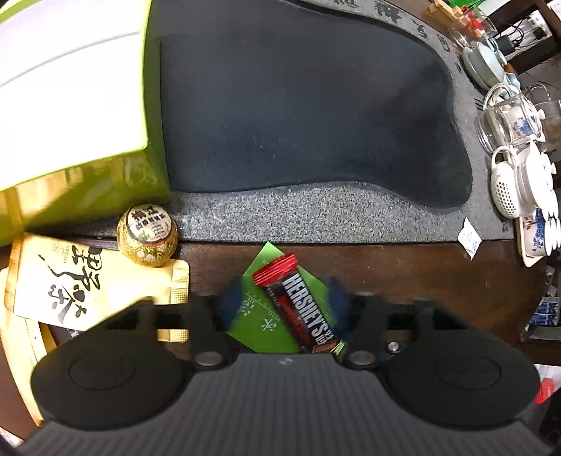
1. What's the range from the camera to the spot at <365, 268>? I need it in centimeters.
That's 20.7 centimeters.
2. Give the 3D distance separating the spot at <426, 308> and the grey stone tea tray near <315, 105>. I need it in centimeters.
It comes to 19.4 centimeters.
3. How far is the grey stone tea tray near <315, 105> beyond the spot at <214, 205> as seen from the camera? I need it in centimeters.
It's 4.2 centimeters farther away.
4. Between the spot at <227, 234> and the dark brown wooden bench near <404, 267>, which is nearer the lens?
The spot at <227, 234>, by the look of it.
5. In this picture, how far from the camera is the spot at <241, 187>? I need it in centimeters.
Maybe 18.6 centimeters.
